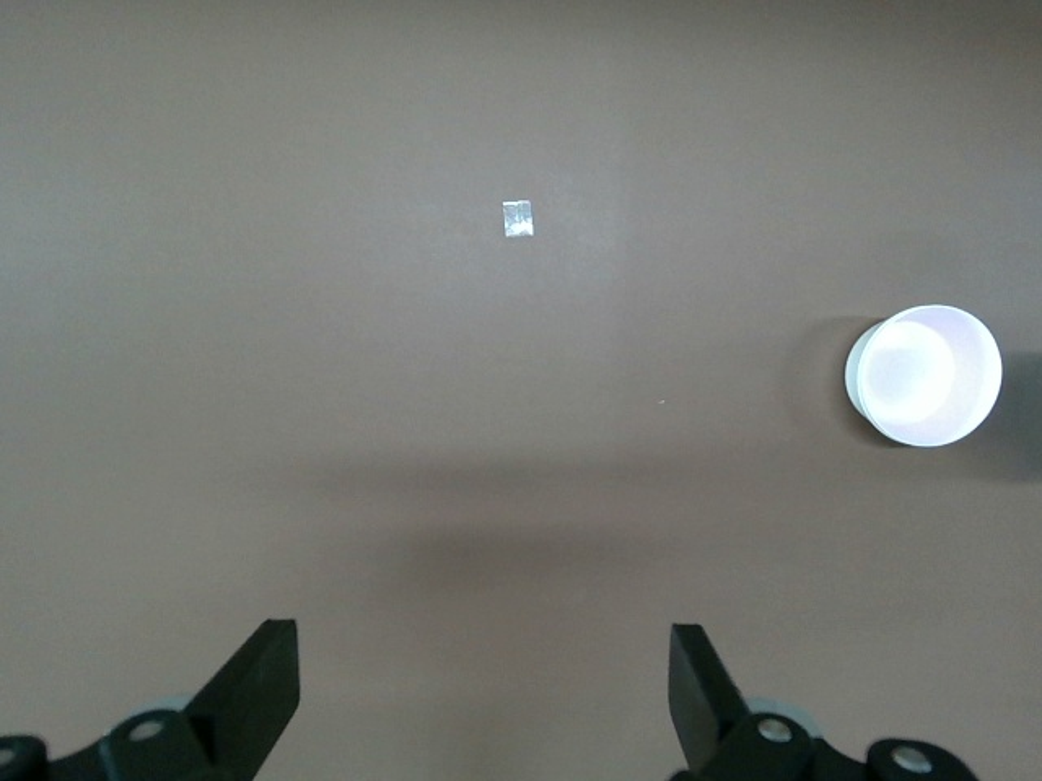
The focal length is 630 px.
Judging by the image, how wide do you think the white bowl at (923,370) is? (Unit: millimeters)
124mm or so.
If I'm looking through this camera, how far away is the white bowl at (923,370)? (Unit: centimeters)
Somewhere near 56.1cm.
